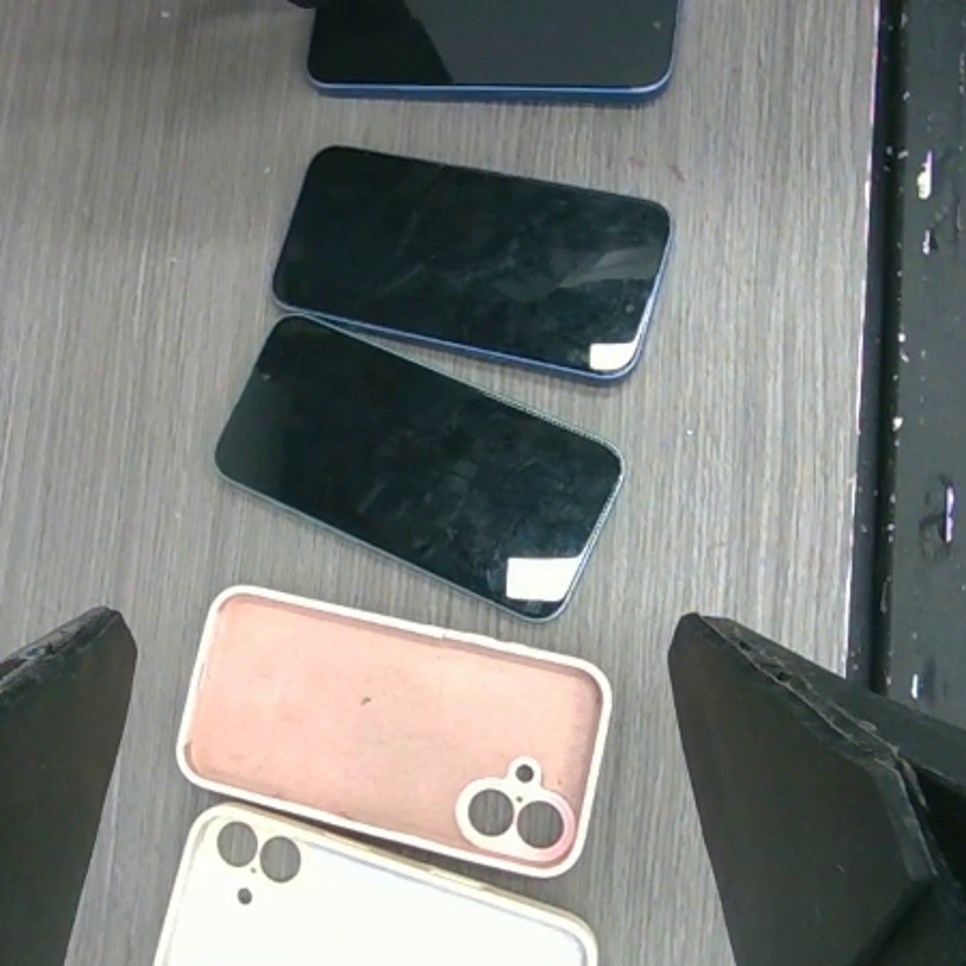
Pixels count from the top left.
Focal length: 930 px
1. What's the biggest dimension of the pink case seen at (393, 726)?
about 155 millimetres
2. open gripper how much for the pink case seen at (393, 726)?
about 78 millimetres
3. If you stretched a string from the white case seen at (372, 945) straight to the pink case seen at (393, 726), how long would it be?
about 77 millimetres
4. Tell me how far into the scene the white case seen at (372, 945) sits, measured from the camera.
about 328 millimetres
